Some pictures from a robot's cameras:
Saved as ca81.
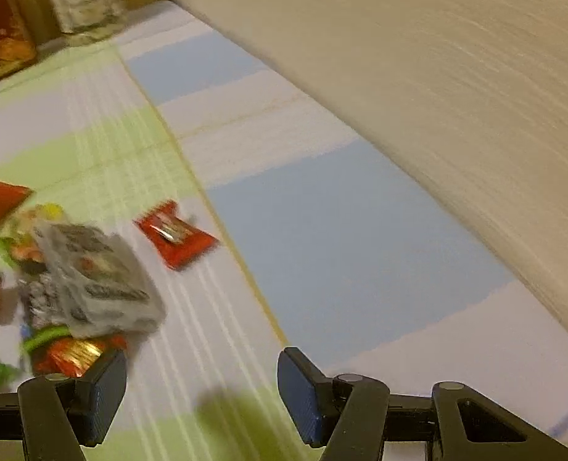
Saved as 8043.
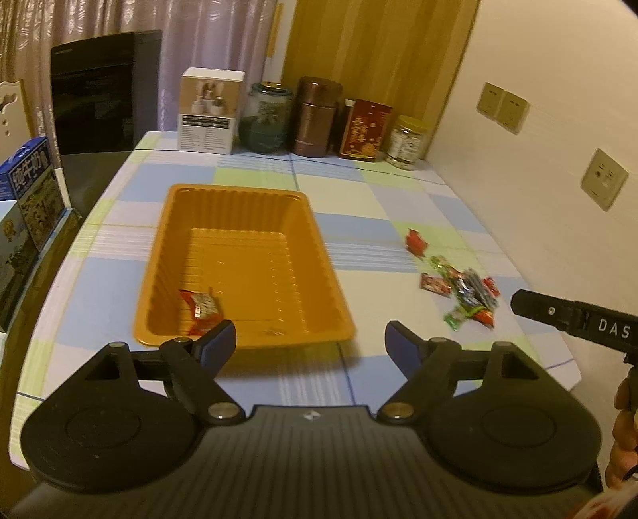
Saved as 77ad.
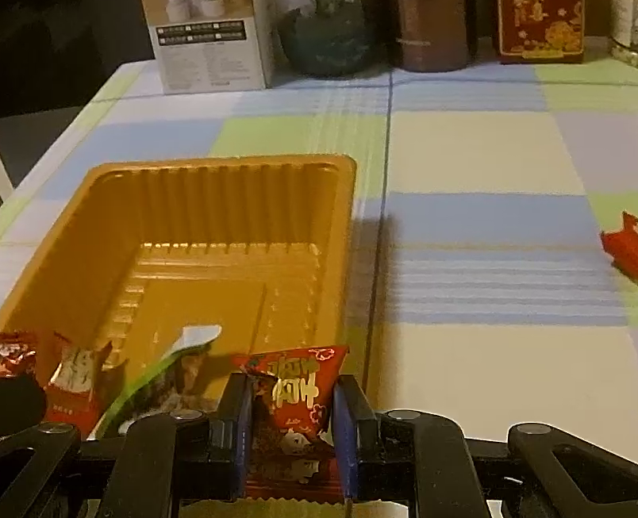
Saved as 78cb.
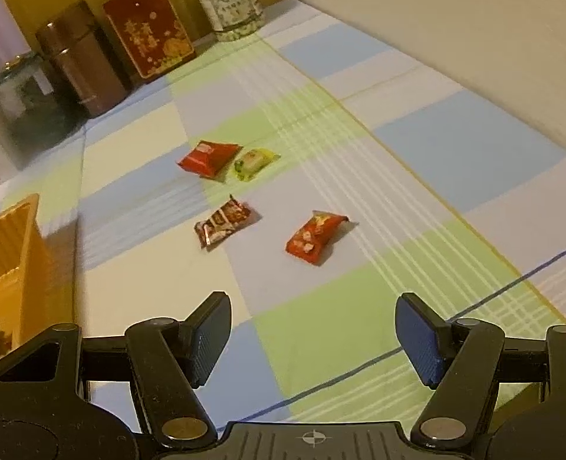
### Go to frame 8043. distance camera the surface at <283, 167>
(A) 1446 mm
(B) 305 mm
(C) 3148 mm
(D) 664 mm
(D) 664 mm

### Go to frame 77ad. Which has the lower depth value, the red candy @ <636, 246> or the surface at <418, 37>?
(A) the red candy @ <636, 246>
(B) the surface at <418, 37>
(A) the red candy @ <636, 246>

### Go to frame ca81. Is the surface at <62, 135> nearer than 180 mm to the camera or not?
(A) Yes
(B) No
(B) No

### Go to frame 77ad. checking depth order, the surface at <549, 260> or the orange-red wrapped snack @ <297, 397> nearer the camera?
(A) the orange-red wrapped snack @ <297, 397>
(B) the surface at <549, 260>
(A) the orange-red wrapped snack @ <297, 397>

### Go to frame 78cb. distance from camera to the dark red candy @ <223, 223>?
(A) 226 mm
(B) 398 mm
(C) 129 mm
(B) 398 mm

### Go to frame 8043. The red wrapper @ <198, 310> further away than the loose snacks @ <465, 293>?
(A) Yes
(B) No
(B) No

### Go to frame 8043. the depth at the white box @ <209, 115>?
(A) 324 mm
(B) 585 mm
(B) 585 mm

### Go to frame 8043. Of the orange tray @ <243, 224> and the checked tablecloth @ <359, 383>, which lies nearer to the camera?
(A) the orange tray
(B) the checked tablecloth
(B) the checked tablecloth

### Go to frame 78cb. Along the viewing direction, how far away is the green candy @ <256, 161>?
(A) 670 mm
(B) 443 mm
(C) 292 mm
(B) 443 mm

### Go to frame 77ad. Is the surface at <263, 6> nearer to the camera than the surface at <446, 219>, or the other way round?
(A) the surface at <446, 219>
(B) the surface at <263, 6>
(A) the surface at <446, 219>

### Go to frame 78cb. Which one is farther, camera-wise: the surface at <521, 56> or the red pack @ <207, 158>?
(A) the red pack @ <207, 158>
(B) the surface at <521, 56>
(A) the red pack @ <207, 158>

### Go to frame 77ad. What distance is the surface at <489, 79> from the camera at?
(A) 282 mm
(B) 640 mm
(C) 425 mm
(B) 640 mm

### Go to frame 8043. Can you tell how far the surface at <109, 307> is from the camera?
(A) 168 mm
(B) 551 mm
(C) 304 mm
(C) 304 mm

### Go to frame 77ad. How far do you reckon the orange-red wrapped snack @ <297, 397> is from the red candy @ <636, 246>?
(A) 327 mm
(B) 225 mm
(A) 327 mm

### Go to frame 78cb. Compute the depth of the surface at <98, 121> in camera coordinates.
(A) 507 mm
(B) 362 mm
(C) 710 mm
(C) 710 mm

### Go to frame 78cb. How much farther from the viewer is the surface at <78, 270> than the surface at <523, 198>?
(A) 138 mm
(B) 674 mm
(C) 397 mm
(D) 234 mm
(A) 138 mm

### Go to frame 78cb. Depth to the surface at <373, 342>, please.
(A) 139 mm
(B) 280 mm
(B) 280 mm

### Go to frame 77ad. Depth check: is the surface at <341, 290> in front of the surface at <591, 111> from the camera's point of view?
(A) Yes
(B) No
(A) Yes

